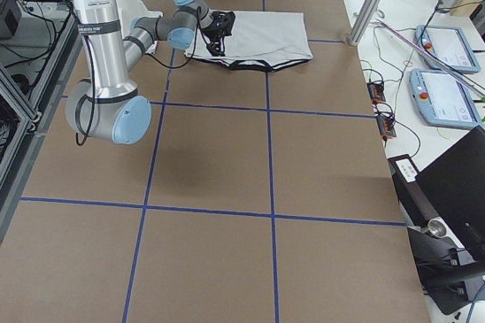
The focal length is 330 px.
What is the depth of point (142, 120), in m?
0.78
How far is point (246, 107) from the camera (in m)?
1.25
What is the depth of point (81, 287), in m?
0.90
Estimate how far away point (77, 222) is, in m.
1.00
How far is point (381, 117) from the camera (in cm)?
130.4
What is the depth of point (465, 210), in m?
0.87
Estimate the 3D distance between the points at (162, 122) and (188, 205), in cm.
33.3
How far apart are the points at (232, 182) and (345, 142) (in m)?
0.43
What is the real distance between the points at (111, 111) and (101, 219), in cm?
44.2
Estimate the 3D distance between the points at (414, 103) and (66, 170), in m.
1.39
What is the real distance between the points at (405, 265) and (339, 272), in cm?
19.5
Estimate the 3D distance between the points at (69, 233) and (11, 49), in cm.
200.2
